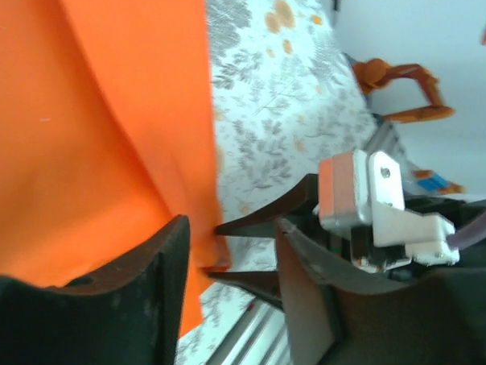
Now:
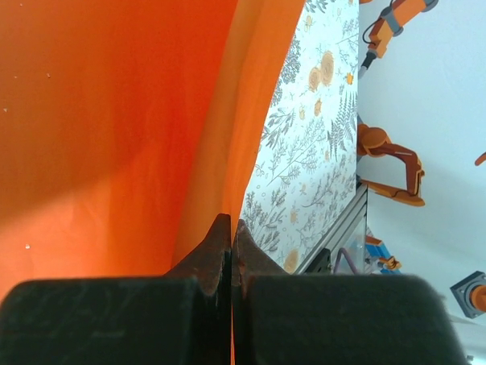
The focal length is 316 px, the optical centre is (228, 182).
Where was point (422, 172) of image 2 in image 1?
[434, 80]
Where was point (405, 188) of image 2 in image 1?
[427, 104]
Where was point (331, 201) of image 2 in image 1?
[344, 133]
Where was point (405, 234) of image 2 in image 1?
[451, 152]
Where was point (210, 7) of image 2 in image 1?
out of view
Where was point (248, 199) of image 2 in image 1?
[236, 127]
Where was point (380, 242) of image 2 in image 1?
[430, 172]
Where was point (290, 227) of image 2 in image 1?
[299, 156]
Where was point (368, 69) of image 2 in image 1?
[340, 12]
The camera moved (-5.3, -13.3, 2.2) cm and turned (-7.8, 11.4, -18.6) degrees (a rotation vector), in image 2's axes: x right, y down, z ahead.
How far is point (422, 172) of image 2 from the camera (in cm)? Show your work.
In image 1: (434, 80)
Lens distortion: small
With the camera's turn undone = (434, 80) rotated by (7.8, -11.4, 18.6) degrees = (386, 103)
Disparity in y = 103 - 172 = -69 px
Pixels from centre = 103 - 182 = -79 px
Depth = (focal length * move down - pixels from centre * move ahead) / disparity = (316 * (-13.3) - (-79) * 2.2) / (-69) = (-4202.8 - (-173.8)) / (-69) = -4029 / (-69) = 58.4 cm
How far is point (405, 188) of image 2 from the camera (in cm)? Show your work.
In image 1: (427, 104)
Lens distortion: small
With the camera's turn undone = (427, 104) rotated by (7.8, -11.4, 18.6) degrees = (372, 122)
Disparity in y = 122 - 188 = -66 px
Pixels from centre = 122 - 182 = -60 px
Depth = (focal length * move down - pixels from centre * move ahead) / disparity = (316 * (-13.3) - (-60) * 2.2) / (-66) = (-4202.8 - (-132)) / (-66) = -4070.8 / (-66) = 61.7 cm
